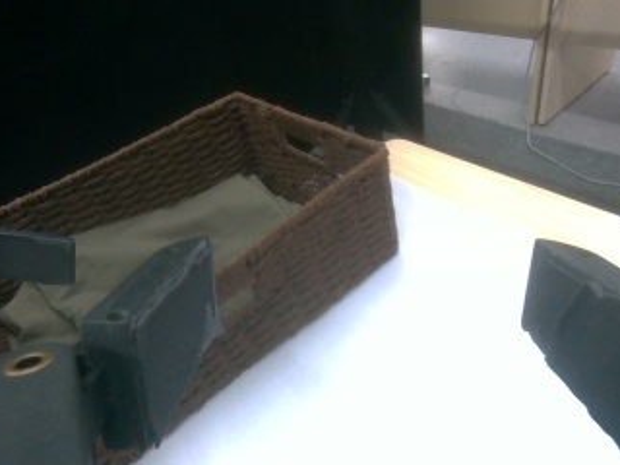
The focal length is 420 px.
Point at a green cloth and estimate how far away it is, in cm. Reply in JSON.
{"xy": [235, 212], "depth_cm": 47.1}
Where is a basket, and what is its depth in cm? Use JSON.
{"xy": [241, 136], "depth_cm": 54.3}
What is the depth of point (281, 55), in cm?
132.6
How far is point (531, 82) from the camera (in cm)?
161.5
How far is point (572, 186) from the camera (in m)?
1.413
